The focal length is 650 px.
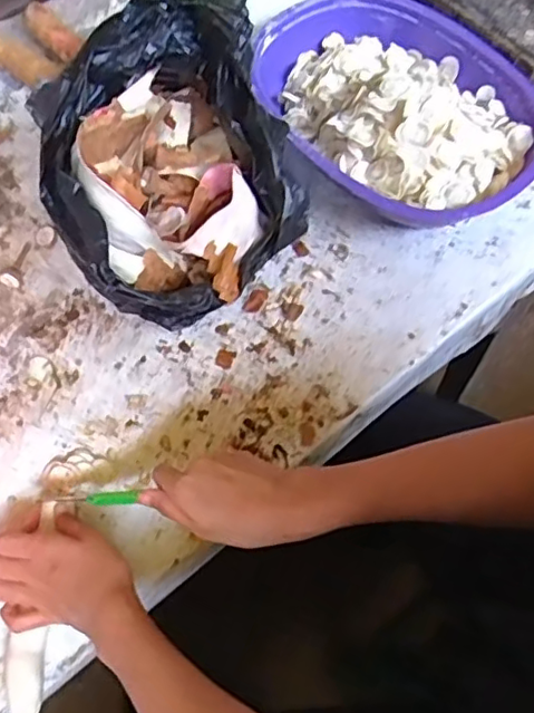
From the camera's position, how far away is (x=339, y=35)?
2.280 feet

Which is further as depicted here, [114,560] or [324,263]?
[324,263]

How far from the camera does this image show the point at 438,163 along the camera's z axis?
0.59 meters

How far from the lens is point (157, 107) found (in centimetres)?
61.9

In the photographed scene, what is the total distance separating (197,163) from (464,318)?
0.29m

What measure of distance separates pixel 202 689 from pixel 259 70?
0.55 metres

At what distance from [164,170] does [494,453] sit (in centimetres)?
39.4

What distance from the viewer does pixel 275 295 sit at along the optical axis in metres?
0.61

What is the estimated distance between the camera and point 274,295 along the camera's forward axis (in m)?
0.61

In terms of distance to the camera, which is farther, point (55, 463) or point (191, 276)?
point (191, 276)

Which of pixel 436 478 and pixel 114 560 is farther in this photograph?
pixel 114 560

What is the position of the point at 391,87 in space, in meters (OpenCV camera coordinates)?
(0.111, -0.240, 0.589)

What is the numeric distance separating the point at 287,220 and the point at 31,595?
14.36 inches

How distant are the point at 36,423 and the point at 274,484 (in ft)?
0.80

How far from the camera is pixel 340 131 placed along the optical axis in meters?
0.61

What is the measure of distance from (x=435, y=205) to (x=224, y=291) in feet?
0.66

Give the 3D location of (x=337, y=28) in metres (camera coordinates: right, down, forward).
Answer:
(0.073, -0.348, 0.696)

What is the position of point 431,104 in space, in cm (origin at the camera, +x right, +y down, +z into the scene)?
(14.5, -22.3, 58.3)

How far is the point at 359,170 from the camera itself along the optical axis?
0.60 m

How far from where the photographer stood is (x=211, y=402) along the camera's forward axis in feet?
1.87

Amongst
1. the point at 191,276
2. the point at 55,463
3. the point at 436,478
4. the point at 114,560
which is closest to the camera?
the point at 436,478

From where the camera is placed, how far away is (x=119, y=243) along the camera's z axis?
23.01 inches

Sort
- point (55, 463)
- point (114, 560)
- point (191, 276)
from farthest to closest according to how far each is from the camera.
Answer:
point (191, 276), point (55, 463), point (114, 560)
